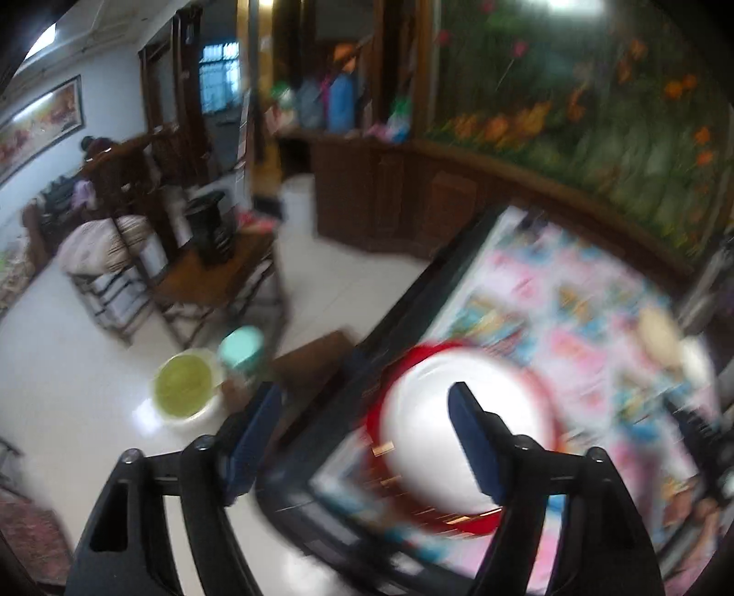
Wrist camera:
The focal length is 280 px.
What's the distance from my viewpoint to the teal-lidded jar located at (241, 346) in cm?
41.0 cm

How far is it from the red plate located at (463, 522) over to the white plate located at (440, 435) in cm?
7.9 cm

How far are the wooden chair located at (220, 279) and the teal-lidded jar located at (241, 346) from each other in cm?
52.1 cm

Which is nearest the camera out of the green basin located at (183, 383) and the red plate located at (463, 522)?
the red plate

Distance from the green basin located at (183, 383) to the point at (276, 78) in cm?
184.3 cm

